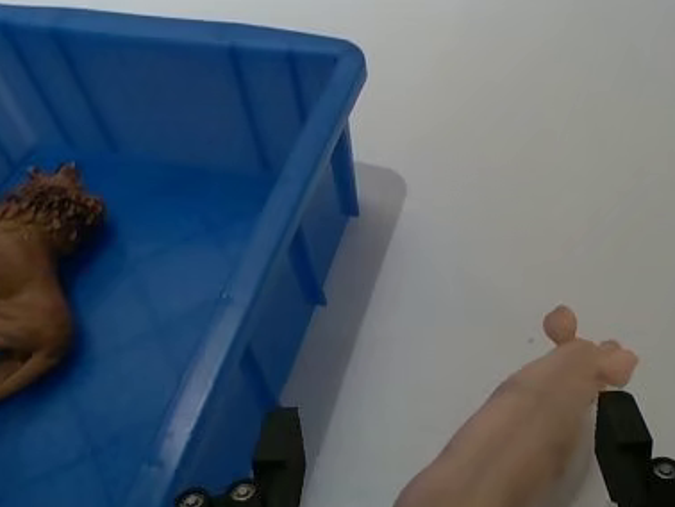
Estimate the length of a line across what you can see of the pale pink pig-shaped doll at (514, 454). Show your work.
Physical size ≈ 2.8 cm
Endpoints: (469, 420), (552, 482)
Size in the image = √((552 − 469)² + (482 − 420)²) = 104 px
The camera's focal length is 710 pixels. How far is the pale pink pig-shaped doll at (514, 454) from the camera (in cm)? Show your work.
Depth = focal length × physical size / size in the image = 710 × 2.8 / 104 = 19.1 cm
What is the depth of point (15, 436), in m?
0.24
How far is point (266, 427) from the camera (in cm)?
16.6
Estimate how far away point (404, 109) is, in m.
0.35
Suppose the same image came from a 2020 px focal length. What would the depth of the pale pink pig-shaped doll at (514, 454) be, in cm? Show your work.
Depth = focal length × physical size / size in the image = 2020 × 2.8 / 104 = 54.4 cm
